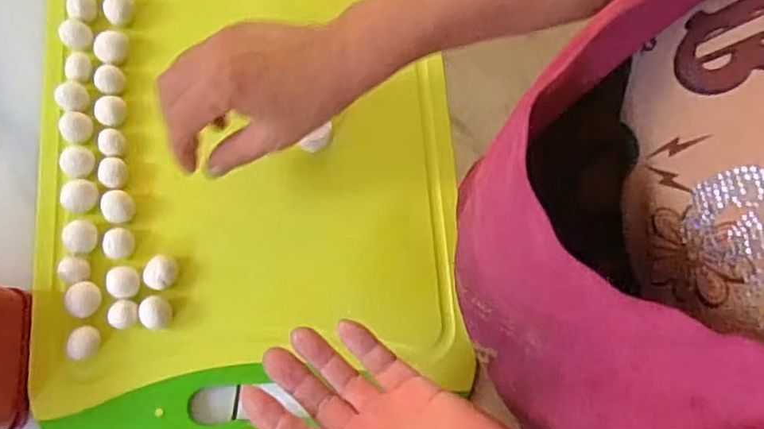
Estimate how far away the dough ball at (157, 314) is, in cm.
41.8
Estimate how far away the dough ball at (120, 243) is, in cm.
42.6
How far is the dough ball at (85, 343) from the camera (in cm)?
40.8
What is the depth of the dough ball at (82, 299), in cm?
41.4
